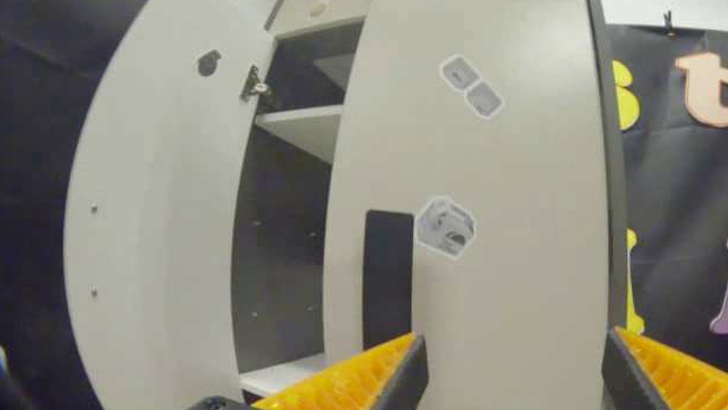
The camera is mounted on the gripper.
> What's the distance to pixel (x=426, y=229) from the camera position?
29.2 cm
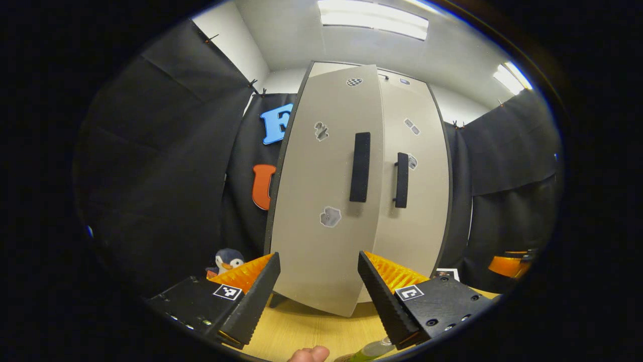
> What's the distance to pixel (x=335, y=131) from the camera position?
34.3 cm
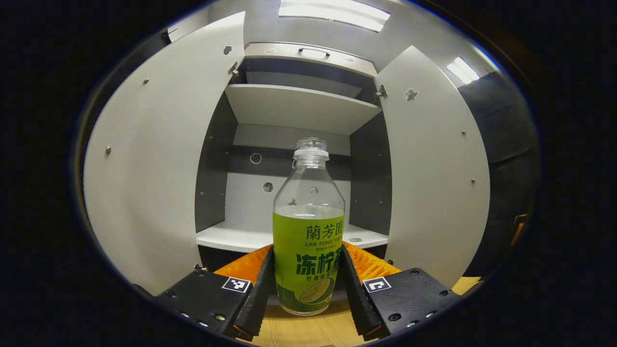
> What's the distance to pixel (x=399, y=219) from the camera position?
30.5 cm
